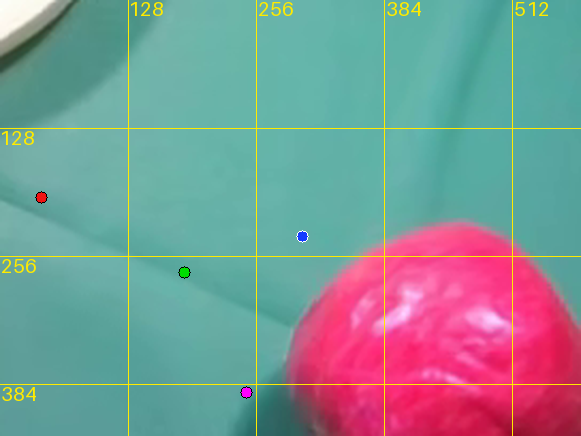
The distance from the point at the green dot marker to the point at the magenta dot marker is 48 mm.
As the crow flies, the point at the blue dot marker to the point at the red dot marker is 92 mm.
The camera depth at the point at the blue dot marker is 363 mm.
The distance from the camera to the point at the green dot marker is 356 mm.
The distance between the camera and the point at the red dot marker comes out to 371 mm.
